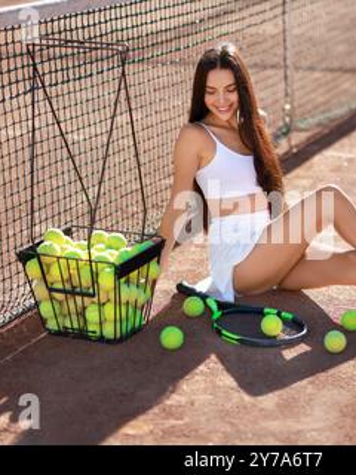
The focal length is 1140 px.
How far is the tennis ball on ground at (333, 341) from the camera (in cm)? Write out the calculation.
Opposite edges: (323, 341), (347, 341)
Physical span ≈ 11.4 cm
Span in the image = 347 − 323 = 24 px
Depth = focal length × physical span / span in the image = 1140 × 11.4 / 24 = 541.5 cm
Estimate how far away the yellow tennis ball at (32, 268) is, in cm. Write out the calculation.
Opposite edges: (31, 259), (37, 280)
Physical span ≈ 10.4 cm
Span in the image = √((37 − 31)² + (280 − 259)²) = 22 px
Depth = focal length × physical span / span in the image = 1140 × 10.4 / 22 = 538.9 cm
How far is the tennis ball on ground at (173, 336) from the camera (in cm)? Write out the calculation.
Opposite edges: (159, 337), (184, 337)
Physical span ≈ 12.2 cm
Span in the image = 184 − 159 = 25 px
Depth = focal length × physical span / span in the image = 1140 × 12.2 / 25 = 556.3 cm
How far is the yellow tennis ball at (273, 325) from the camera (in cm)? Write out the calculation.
Opposite edges: (260, 325), (283, 325)
Physical span ≈ 11.2 cm
Span in the image = 283 − 260 = 23 px
Depth = focal length × physical span / span in the image = 1140 × 11.2 / 23 = 555.1 cm
